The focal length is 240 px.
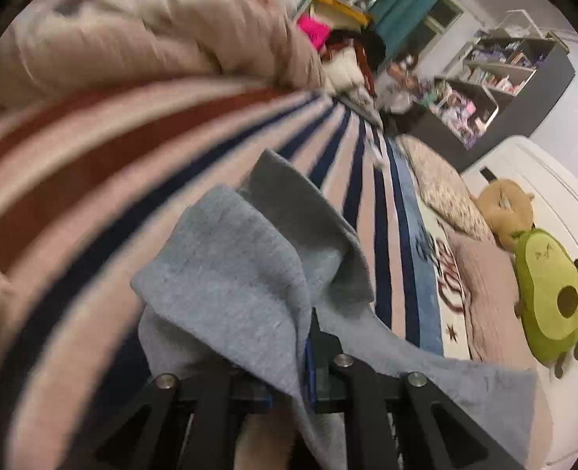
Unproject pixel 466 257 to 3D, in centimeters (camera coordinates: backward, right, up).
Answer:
(-47.6, 43.7, -4.8)

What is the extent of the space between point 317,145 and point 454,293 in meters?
0.425

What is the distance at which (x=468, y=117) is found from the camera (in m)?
1.329

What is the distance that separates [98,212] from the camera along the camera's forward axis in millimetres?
160

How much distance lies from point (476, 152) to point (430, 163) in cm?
51.4

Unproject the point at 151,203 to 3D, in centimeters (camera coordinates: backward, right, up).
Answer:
(-19.8, -12.7, 3.1)

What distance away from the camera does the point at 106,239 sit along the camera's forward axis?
152 millimetres

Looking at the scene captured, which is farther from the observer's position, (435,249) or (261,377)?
(435,249)

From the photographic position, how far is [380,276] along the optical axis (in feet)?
1.022

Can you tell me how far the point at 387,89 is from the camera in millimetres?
2161

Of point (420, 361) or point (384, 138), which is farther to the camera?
point (384, 138)

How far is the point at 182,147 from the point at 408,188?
0.618m

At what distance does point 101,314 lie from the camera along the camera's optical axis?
4.70 inches

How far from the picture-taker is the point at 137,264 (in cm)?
15.7

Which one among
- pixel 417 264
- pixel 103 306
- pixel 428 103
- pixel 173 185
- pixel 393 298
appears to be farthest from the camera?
pixel 428 103

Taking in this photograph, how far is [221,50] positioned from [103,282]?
527mm

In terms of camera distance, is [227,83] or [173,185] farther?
[227,83]

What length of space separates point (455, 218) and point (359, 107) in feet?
4.047

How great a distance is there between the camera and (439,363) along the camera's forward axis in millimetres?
242

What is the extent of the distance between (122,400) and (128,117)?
33.2 centimetres

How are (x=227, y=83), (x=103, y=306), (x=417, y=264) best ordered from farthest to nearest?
1. (x=227, y=83)
2. (x=417, y=264)
3. (x=103, y=306)

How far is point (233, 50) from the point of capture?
424mm

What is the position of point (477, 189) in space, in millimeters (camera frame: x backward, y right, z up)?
(-943, 964, 251)
